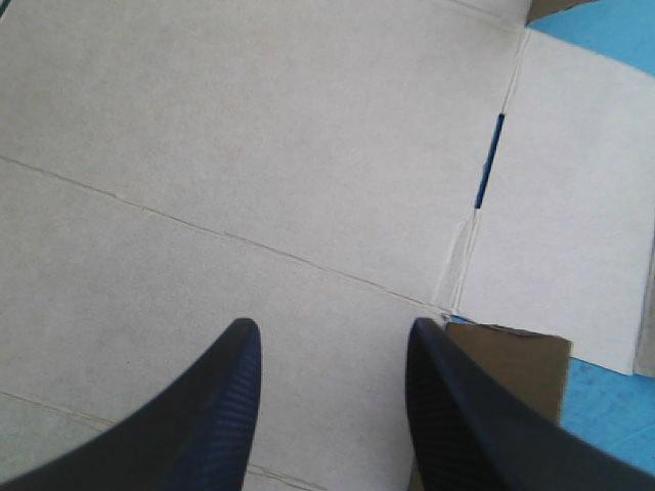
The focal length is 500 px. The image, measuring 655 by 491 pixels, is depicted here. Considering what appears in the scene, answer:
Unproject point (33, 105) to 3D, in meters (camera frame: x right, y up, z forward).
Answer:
(-0.150, 0.059, 0.261)

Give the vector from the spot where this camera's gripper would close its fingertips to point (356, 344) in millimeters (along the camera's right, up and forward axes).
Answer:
(14, -30, 134)

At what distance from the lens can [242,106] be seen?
276mm

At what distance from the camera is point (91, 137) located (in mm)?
261

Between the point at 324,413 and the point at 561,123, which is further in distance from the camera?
the point at 561,123

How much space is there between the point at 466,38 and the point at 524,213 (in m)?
0.111

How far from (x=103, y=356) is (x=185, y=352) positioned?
0.121 ft

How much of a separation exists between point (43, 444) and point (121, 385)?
1.55 inches

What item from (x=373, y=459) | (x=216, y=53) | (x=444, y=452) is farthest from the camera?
(x=216, y=53)

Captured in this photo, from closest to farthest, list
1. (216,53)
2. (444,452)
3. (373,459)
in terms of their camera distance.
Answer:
(444,452)
(373,459)
(216,53)

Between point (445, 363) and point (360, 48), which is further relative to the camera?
point (360, 48)

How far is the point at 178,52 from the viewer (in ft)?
0.912

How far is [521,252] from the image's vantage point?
0.280 m

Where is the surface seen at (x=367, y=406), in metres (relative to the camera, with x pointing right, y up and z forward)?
(0.020, -0.091, 0.250)

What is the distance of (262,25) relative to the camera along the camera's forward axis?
0.945 ft

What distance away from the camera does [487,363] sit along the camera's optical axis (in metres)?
0.220

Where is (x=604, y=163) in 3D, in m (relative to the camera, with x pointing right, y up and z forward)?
(0.162, 0.034, 0.298)

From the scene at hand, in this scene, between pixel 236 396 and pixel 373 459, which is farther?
pixel 373 459

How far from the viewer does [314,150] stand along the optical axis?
27.6 centimetres

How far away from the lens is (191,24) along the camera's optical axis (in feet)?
0.927

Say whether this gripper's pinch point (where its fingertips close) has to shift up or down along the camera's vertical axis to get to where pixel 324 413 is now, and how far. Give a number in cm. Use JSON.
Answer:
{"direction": "down", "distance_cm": 6.1}

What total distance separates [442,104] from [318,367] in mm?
162

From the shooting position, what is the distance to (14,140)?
255 mm

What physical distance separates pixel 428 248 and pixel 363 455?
10.9 cm

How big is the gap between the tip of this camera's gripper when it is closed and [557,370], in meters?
0.102

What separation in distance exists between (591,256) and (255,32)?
22.6 cm

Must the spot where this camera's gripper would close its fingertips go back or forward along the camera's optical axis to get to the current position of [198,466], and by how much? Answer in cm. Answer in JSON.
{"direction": "back", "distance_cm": 5.2}
